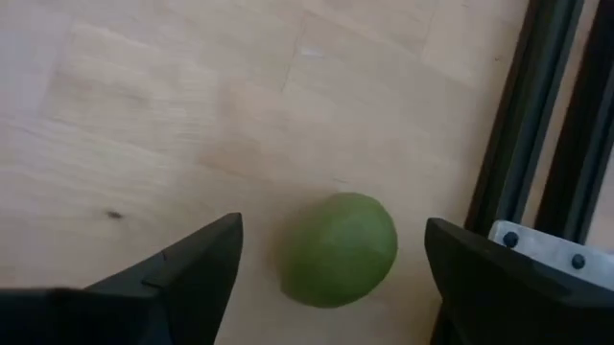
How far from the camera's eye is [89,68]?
146 millimetres

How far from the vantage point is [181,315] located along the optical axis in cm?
6.5

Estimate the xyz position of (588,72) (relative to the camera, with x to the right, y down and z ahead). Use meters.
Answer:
(0.193, -0.071, 0.213)

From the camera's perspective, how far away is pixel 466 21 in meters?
0.199

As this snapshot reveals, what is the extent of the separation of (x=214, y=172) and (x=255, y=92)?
4.8cm

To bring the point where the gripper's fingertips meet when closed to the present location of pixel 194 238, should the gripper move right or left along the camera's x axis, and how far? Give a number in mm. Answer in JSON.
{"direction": "left", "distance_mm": 41}

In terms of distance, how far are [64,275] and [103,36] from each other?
116 mm

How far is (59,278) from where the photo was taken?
0.486 ft

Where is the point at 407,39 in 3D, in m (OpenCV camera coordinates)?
(0.060, -0.082, 0.189)

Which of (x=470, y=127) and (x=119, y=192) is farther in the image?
(x=470, y=127)

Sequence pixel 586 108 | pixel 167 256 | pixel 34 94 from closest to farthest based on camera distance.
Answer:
pixel 167 256 < pixel 34 94 < pixel 586 108

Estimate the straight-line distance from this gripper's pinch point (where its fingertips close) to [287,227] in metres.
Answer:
0.071

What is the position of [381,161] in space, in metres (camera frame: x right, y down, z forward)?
(0.044, -0.008, 0.189)

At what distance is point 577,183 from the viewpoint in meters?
0.205

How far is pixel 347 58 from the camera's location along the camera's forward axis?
18.0cm

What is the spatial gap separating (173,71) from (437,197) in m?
0.172

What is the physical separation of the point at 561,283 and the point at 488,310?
0.059ft

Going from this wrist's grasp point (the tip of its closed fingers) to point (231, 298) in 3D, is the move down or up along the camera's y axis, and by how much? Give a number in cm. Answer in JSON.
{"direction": "down", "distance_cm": 5.0}

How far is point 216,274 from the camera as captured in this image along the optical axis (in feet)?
0.269

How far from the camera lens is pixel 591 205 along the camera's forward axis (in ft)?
0.682

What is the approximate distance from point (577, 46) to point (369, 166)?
171mm

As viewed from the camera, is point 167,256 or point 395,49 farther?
point 395,49

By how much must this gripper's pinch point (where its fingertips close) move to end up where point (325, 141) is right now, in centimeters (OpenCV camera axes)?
(-0.1, -3.8, 7.0)

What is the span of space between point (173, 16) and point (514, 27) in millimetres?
215

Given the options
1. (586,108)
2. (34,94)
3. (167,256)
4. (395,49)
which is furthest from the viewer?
(586,108)

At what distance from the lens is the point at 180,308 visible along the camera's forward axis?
0.064 m

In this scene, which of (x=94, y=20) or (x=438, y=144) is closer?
(x=94, y=20)
